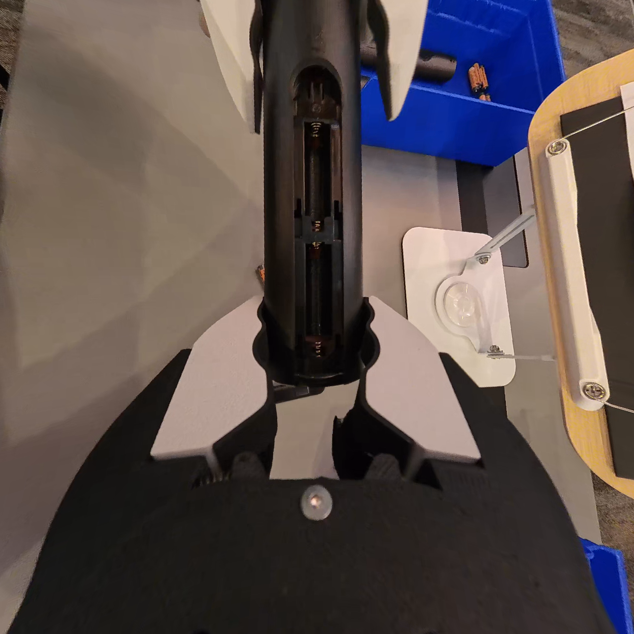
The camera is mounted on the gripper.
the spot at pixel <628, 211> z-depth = 197 mm
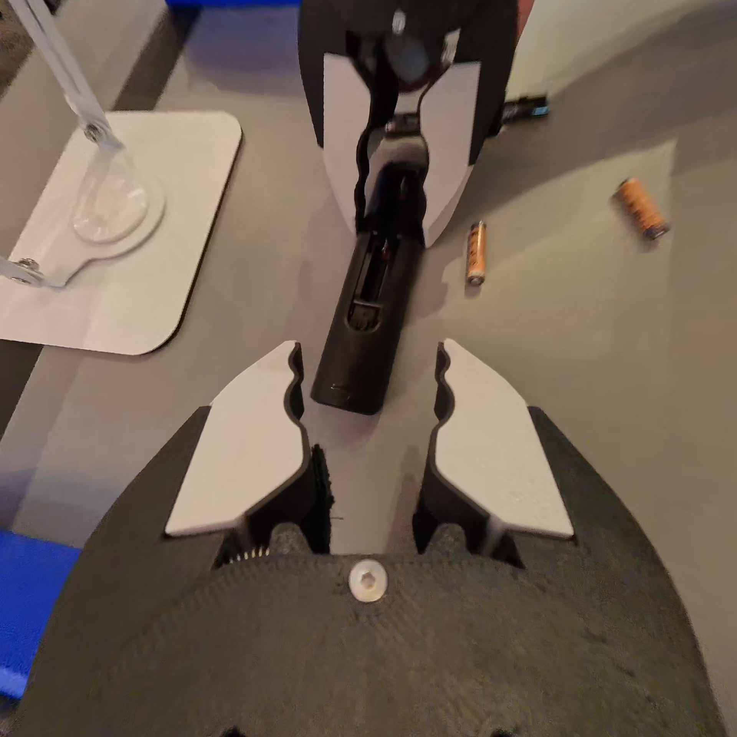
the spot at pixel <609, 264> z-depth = 199 mm
